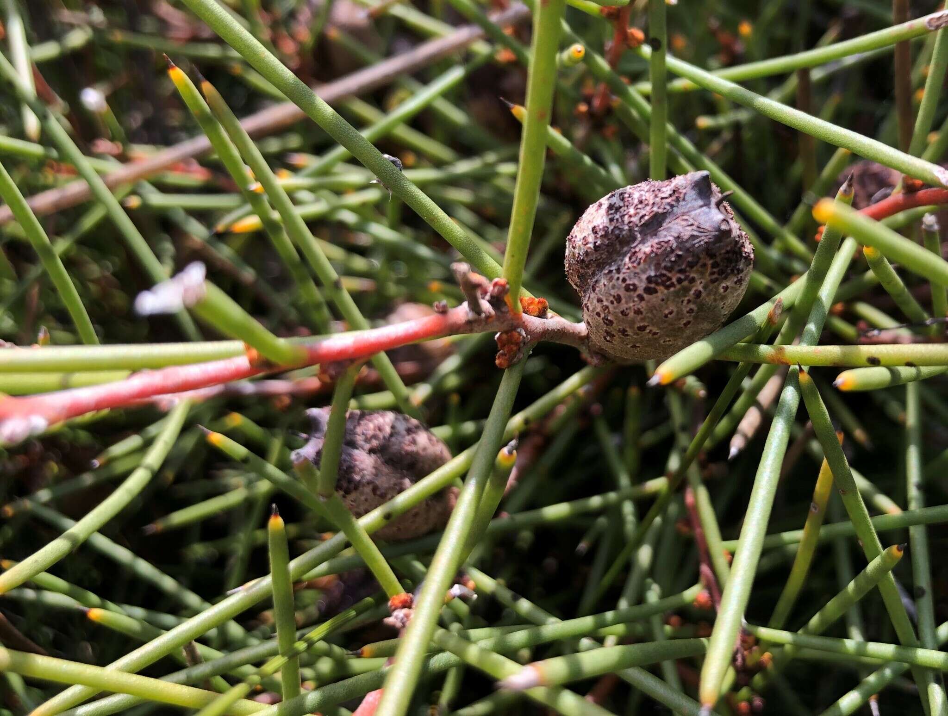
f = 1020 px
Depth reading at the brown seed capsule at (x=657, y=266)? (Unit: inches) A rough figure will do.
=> 4
